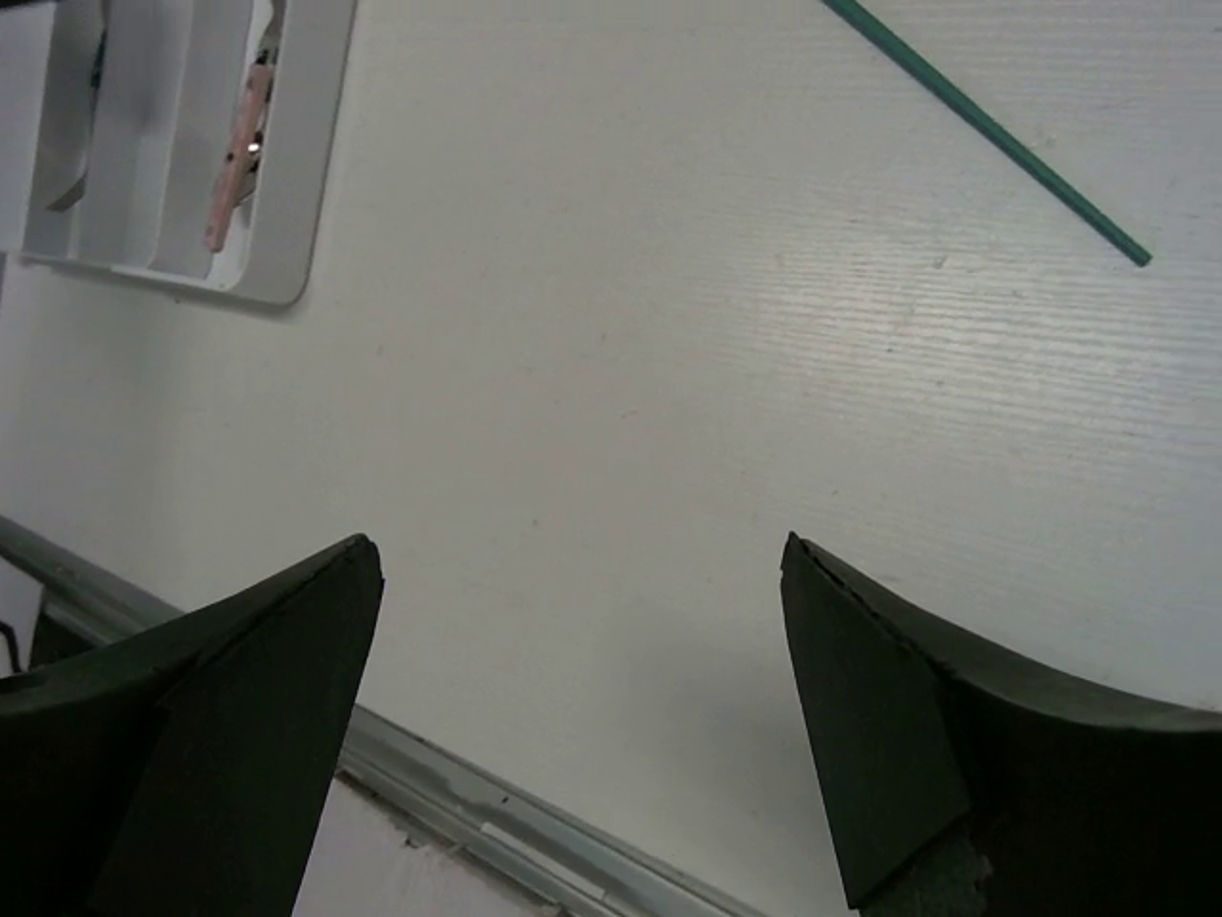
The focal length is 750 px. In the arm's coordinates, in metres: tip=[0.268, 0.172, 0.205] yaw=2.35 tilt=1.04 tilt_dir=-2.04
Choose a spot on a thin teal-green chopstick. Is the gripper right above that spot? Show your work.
Thin teal-green chopstick: at (1075, 199)
Where the gripper would land: (811, 538)
Offset right in the image ≈ 0.100 m
Offset up in the image ≈ 0.127 m
Image right, in the arm's axes = (cos(yaw), sin(yaw)) = (cos(2.35), sin(2.35)) = (-0.703, 0.711)
Image up, in the arm's axes = (-sin(yaw), cos(yaw)) = (-0.711, -0.703)
Move = offset right × image right + offset up × image up = 0.100 × (-0.703, 0.711) + 0.127 × (-0.711, -0.703) = (-0.161, -0.018) m
Goal = tip + move = (0.268, 0.172) + (-0.161, -0.018) = (0.107, 0.154) m
Length of the move = √((-0.161)² + (-0.018)²) = 0.162 m
Lined up (within 0.02 m)? 0.162 ≥ 0.02, so no
